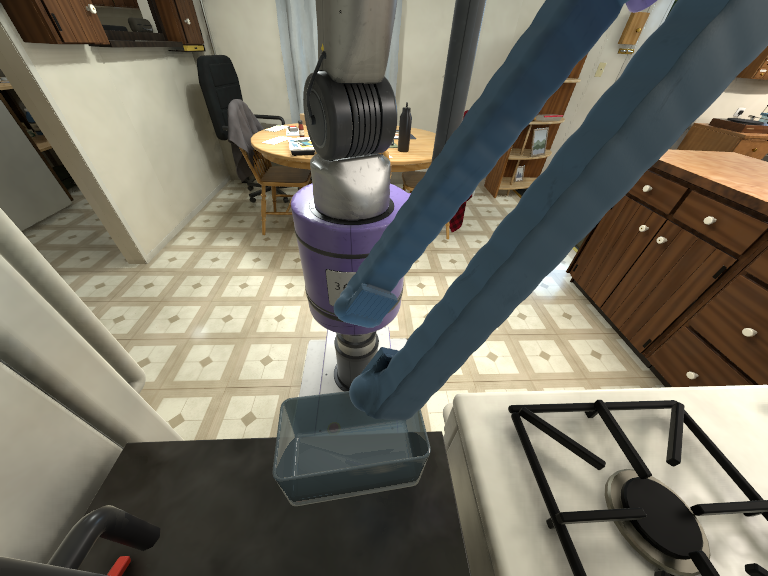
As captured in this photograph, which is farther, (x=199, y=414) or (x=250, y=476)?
(x=199, y=414)

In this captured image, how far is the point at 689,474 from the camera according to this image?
34.3 cm

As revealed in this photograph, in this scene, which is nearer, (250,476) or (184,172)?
(250,476)

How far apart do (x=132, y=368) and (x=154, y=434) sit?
10.5 cm

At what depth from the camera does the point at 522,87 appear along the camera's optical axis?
0.546 feet

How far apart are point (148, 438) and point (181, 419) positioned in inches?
41.36

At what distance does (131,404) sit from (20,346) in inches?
6.37

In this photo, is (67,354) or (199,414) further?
(199,414)

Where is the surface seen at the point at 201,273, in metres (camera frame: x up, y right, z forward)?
(0.103, -1.292, 2.011)

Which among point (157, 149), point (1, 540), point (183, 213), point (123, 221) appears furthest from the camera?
point (183, 213)

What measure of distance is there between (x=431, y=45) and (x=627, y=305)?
2.77 metres

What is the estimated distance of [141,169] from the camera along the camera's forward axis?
2.02m

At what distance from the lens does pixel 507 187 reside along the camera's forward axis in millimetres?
3227

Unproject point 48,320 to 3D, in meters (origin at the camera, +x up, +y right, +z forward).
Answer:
(-0.033, -0.336, 0.284)

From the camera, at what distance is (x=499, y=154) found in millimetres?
192

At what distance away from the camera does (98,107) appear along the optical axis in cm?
169.1

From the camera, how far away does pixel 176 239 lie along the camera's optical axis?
2.33 meters

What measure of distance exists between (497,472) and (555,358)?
1509 mm

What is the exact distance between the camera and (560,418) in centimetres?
38.8

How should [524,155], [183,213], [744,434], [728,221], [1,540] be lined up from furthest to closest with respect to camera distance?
[524,155] > [183,213] > [728,221] > [744,434] > [1,540]

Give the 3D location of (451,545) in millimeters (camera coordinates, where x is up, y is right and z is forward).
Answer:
(-266, 70, 294)

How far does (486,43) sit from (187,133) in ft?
9.46

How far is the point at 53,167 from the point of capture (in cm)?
286.5
